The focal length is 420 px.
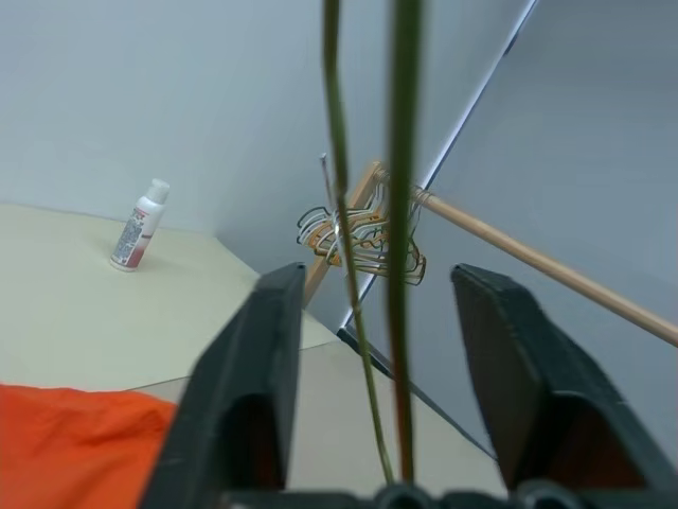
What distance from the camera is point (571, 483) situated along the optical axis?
0.231 ft

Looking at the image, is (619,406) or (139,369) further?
(139,369)

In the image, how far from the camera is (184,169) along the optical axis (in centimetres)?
74.0

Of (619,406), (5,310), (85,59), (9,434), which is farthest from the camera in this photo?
(85,59)

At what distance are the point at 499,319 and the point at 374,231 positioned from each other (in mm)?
707

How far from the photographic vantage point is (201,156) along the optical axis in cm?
75.4

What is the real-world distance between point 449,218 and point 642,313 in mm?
340

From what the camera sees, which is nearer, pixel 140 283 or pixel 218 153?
pixel 140 283

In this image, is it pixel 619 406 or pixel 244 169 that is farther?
pixel 244 169

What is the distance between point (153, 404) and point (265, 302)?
0.925 ft

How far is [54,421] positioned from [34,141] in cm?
42.2

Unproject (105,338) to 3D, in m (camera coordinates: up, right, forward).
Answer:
(-0.083, -0.232, 0.408)

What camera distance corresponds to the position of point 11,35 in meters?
0.458

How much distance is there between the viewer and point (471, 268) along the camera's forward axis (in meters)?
0.096

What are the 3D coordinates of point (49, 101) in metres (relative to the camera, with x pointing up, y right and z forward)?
(0.195, -0.367, 0.520)

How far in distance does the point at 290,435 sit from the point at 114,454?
252mm

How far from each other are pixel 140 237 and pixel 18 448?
35.2cm

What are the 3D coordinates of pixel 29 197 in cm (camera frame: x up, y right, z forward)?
(7.9, -42.5, 56.2)

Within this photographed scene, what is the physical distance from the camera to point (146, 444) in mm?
288

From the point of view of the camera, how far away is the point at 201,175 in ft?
2.550

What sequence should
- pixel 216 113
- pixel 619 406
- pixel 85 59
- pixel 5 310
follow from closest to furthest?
1. pixel 619 406
2. pixel 5 310
3. pixel 85 59
4. pixel 216 113

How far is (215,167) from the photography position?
0.792m

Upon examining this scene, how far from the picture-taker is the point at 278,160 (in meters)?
0.921
